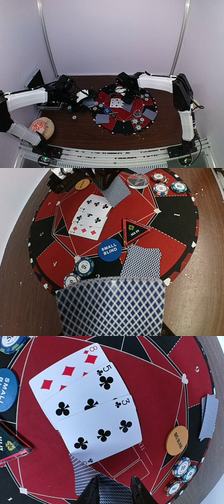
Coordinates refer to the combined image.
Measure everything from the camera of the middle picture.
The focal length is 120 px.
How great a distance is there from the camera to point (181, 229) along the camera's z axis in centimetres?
22.9

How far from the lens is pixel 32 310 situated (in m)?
0.250

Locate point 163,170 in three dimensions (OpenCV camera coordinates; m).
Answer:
(0.153, -0.247, 0.298)

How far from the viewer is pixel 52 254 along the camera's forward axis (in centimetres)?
28.4

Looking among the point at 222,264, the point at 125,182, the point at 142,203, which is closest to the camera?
the point at 222,264

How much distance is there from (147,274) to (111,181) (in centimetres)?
20.2

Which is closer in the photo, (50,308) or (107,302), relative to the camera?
(107,302)

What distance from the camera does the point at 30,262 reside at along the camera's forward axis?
0.299 m

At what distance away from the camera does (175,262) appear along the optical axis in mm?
212

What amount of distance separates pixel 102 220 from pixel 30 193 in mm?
423

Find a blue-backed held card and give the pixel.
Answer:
(110, 309)

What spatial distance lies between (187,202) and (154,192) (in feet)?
0.283

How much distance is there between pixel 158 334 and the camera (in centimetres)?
6.0

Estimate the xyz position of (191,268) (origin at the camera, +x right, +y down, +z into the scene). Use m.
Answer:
(0.152, 0.030, 0.202)

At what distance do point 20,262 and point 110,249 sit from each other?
287mm

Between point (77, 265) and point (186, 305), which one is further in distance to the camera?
point (77, 265)

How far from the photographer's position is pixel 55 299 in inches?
9.68

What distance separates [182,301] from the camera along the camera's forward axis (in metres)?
0.187
